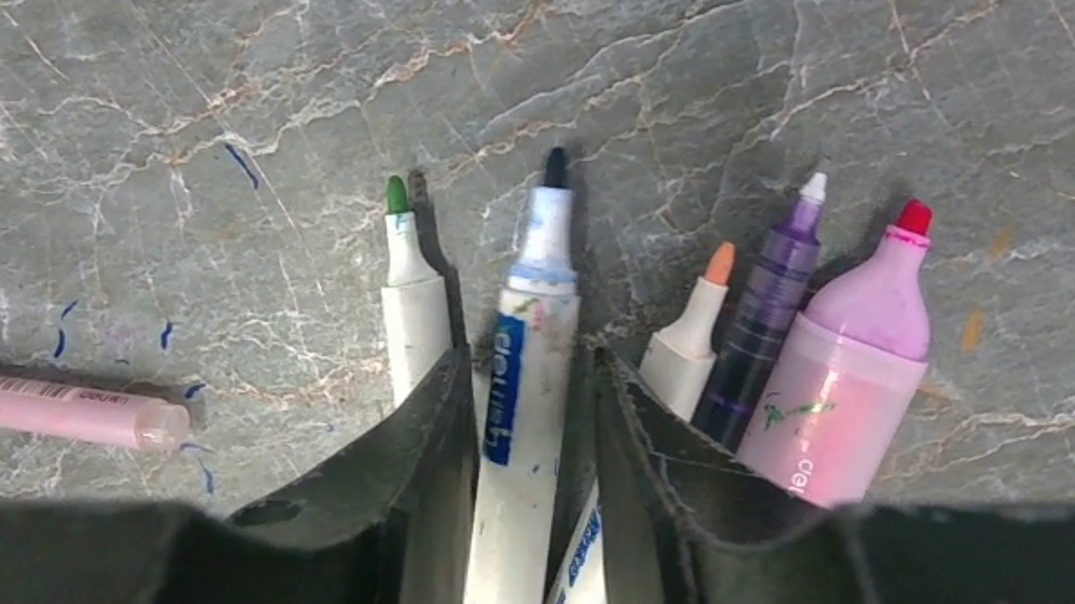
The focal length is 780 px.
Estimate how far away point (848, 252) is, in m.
0.142
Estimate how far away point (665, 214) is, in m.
0.147
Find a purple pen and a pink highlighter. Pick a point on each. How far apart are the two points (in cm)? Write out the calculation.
Purple pen: pixel (785, 264), depth ≈ 14.0 cm
Pink highlighter: pixel (848, 373), depth ≈ 13.2 cm
Offset in the image plane ≈ 2.0 cm
Depth offset = 14.0 - 13.2 = 0.8 cm
Distance = √(offset in the image plane² + depth offset²) = √(2.0² + 0.8²) = 2.2 cm
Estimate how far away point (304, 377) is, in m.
0.166
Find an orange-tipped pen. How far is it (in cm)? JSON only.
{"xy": [719, 264], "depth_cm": 14.4}
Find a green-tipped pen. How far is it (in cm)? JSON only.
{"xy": [396, 183], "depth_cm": 15.3}
